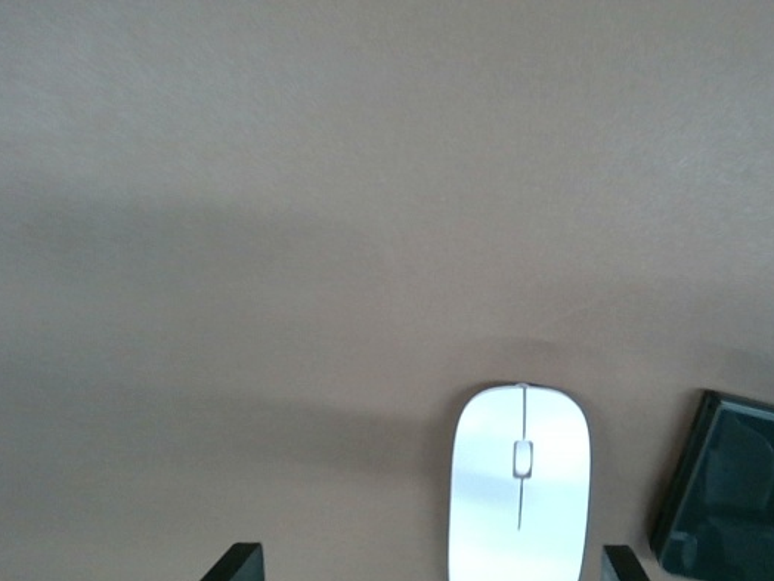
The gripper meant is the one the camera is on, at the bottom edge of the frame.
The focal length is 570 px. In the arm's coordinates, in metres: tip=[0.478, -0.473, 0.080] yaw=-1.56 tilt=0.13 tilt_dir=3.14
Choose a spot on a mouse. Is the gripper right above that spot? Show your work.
Mouse: at (519, 500)
Spot straight below the gripper: (444, 460)
Error right in the picture: about 0.030 m
Error up in the picture: about -0.006 m
Picture right, in the arm's axes = (cos(yaw), sin(yaw)) = (cos(-1.56), sin(-1.56)) = (0.011, -1.000)
Picture up, in the arm's axes = (-sin(yaw), cos(yaw)) = (1.000, 0.011)
Move = error right * picture right + error up * picture up = 0.030 * (0.011, -1.000) + (-0.006) * (1.000, 0.011) = (-0.006, -0.030) m
Goal = tip + move = (0.478, -0.473) + (-0.006, -0.030) = (0.472, -0.503) m
Length of the move = sqrt((-0.006)^2 + (-0.030)^2) = 0.031 m
Lined up (within 0.02 m)? 0.031 >= 0.02, so no
